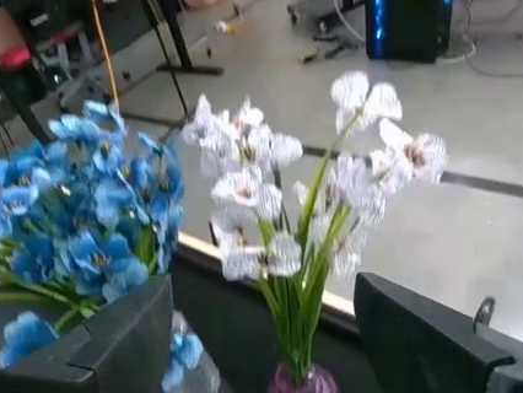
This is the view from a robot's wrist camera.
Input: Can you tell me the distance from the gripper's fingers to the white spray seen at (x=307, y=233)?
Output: approximately 109 millimetres
